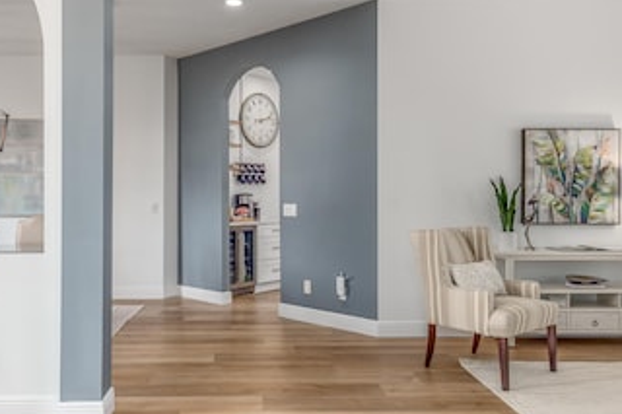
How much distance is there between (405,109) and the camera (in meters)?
5.05

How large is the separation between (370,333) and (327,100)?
2039 mm

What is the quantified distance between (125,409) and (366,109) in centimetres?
304

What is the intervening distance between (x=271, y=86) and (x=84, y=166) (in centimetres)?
524

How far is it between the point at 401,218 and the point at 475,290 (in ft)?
4.01

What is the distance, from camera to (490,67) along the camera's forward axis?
5112 millimetres

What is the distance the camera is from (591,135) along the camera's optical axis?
514 cm

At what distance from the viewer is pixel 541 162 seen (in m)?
5.11

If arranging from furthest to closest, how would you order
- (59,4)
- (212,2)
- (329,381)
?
(212,2), (329,381), (59,4)

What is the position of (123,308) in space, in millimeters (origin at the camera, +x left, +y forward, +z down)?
(1911, 6055, 1023)

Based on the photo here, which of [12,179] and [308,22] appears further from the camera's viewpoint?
[12,179]

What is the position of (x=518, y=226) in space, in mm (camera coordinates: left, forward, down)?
(-1653, 5118, 152)

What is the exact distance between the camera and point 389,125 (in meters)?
5.03

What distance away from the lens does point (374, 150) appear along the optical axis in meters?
5.05

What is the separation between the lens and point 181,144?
22.2 feet

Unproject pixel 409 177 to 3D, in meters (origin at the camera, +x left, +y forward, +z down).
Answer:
(-0.78, 5.06, -0.24)

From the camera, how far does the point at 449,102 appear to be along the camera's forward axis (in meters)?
5.09

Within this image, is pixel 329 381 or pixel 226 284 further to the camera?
pixel 226 284

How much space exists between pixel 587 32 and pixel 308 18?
90.9 inches

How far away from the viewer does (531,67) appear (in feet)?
16.9

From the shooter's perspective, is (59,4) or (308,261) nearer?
(59,4)

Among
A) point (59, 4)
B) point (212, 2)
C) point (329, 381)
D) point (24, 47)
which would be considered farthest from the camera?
point (24, 47)

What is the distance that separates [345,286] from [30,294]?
2.89m
